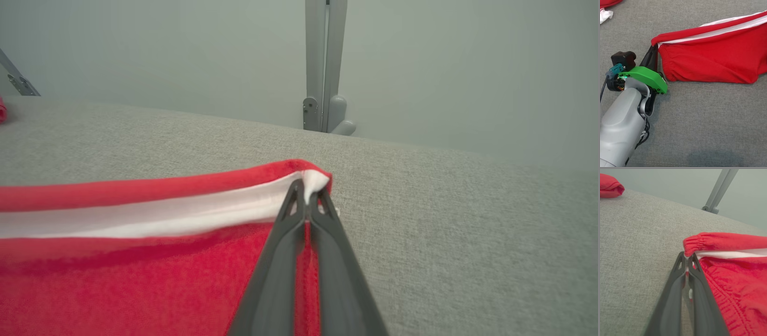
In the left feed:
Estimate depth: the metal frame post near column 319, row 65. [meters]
0.484 m
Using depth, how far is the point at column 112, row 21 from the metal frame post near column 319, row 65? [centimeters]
49.5 cm
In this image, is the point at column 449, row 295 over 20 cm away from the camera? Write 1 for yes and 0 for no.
0
